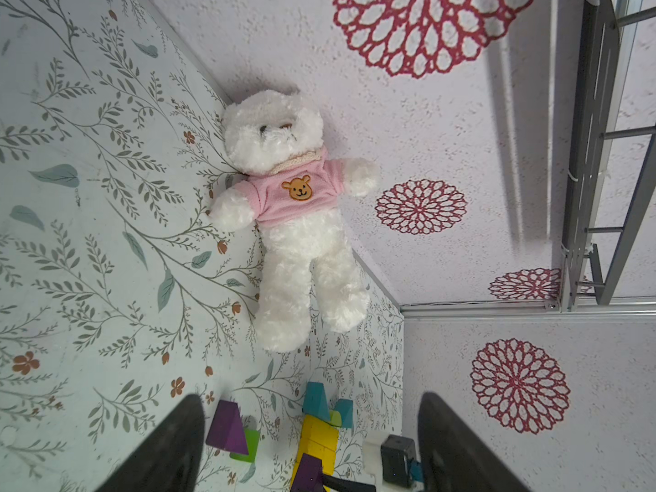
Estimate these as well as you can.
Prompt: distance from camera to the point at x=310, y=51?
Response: It's 0.374 m away.

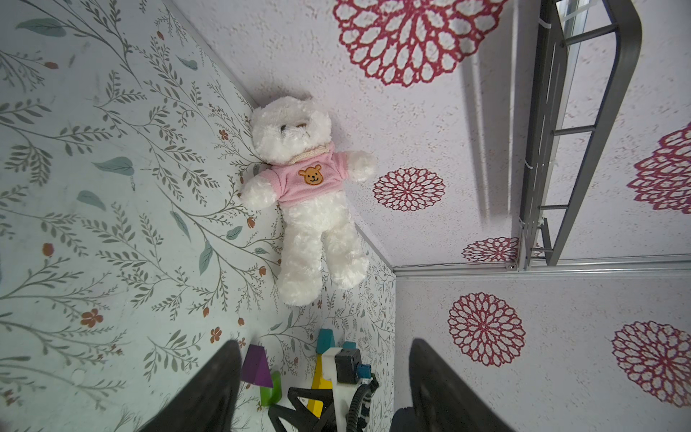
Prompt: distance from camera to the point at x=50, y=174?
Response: It's 0.202 m away.

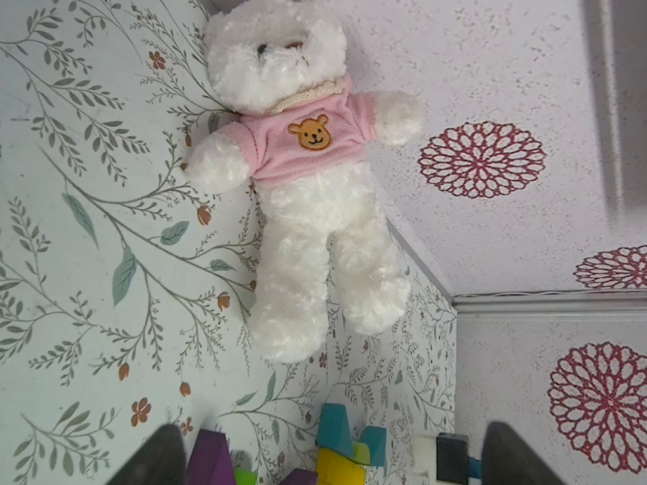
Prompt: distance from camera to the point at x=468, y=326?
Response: It's 0.967 m away.

